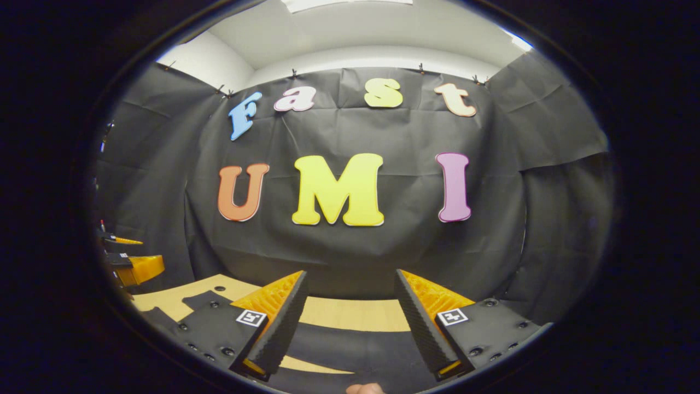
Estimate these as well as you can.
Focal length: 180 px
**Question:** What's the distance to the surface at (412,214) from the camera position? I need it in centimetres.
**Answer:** Approximately 61.2 cm.

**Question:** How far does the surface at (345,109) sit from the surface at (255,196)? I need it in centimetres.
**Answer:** Looks like 58.8 cm.

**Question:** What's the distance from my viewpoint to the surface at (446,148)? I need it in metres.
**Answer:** Maybe 0.627 m.

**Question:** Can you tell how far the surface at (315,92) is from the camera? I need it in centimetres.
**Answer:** The depth is 70.3 cm.

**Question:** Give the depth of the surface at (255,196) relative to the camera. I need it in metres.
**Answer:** 0.659 m, roughly.

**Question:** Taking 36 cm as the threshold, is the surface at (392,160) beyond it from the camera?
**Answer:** yes

